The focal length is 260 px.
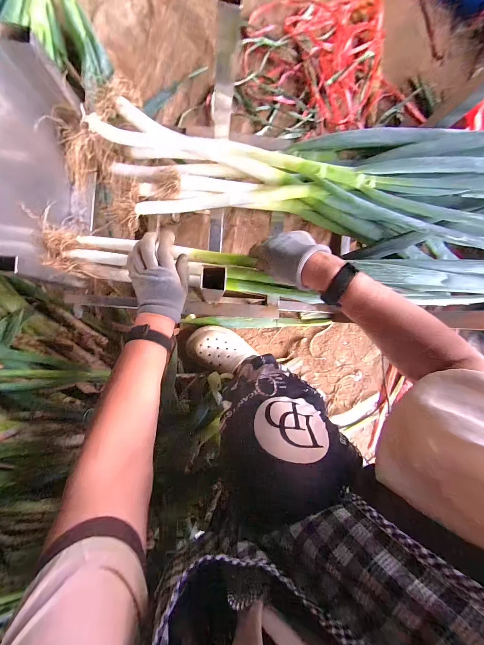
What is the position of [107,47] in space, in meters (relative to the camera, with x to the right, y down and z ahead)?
(-0.325, -0.666, 0.617)

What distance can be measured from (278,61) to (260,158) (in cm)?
44.1

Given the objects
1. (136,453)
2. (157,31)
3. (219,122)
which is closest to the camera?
(136,453)

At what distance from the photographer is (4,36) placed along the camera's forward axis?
0.305 m

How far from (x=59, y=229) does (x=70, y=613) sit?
0.476 m

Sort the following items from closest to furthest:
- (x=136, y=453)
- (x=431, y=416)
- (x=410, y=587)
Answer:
(x=410, y=587) < (x=431, y=416) < (x=136, y=453)

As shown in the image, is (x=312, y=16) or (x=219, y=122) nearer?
(x=219, y=122)

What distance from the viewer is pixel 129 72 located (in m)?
0.633

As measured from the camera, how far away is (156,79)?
2.122 feet

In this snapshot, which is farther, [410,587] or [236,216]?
[236,216]

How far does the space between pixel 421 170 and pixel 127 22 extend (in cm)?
78.0

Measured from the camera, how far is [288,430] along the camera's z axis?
24.1cm

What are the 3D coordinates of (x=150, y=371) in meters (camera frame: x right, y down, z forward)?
(-0.132, 0.071, 0.370)

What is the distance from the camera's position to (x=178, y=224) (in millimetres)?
664

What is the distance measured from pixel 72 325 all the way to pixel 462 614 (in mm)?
734

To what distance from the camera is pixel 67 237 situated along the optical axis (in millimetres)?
446

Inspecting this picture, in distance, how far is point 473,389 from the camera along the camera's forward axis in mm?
240

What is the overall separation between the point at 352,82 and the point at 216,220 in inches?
24.23

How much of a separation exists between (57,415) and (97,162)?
0.487 metres

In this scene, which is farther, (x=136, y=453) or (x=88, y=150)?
(x=88, y=150)

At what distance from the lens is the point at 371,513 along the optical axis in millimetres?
165

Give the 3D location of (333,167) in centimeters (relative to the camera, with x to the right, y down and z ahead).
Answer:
(14.8, -24.9, 41.1)

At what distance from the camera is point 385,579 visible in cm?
14.0
